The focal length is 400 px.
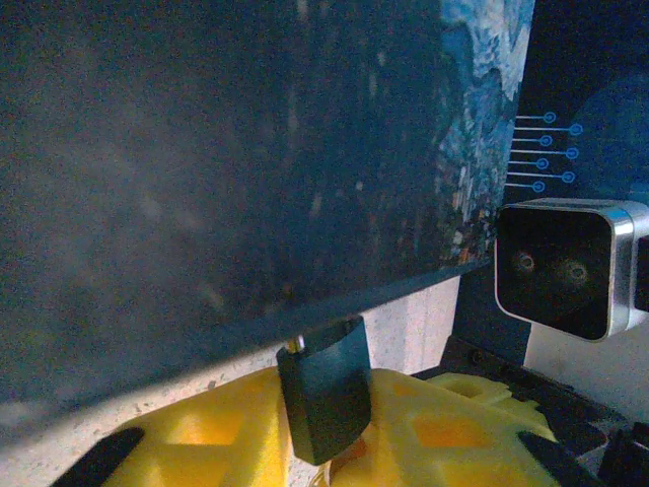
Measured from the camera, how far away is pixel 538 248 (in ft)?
0.443

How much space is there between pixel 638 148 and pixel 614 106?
73 mm

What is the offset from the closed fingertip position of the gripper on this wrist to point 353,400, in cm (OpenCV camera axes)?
(0.5, -0.2, -1.2)

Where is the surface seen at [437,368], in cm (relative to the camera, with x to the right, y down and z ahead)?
(4.3, 4.8, 15.0)

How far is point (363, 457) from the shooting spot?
0.092 m

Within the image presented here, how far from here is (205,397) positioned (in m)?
0.074

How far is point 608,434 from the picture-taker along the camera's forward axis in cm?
10.9

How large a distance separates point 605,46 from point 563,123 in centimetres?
12.2

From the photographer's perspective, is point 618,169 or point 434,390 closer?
point 434,390

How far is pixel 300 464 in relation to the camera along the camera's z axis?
0.203 metres

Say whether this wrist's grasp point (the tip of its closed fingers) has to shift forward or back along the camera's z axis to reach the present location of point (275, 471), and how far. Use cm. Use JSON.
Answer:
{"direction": "back", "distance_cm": 3.1}

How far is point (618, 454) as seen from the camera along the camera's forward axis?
112 millimetres

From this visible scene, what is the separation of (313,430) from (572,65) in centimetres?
72.7

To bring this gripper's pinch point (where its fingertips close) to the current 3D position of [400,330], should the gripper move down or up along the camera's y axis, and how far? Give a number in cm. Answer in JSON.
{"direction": "down", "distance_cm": 4.1}

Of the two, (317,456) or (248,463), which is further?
(317,456)

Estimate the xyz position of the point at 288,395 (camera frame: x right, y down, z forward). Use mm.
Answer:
(-7, 30, 76)

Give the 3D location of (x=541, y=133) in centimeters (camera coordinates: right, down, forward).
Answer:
(34.6, -17.5, 62.5)

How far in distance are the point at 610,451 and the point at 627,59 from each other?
675mm

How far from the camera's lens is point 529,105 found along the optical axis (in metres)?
0.632

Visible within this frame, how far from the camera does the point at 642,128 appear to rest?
0.566 metres

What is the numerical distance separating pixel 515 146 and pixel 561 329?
589 mm

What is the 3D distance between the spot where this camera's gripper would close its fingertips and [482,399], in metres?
0.057

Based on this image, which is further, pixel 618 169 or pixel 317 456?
pixel 618 169

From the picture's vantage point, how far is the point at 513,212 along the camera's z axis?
140 millimetres

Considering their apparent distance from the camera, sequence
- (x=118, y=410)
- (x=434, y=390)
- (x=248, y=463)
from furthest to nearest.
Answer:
(x=118, y=410) > (x=434, y=390) > (x=248, y=463)

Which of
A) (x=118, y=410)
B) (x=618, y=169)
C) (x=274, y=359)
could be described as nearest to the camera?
(x=118, y=410)

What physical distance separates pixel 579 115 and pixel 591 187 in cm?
11.3
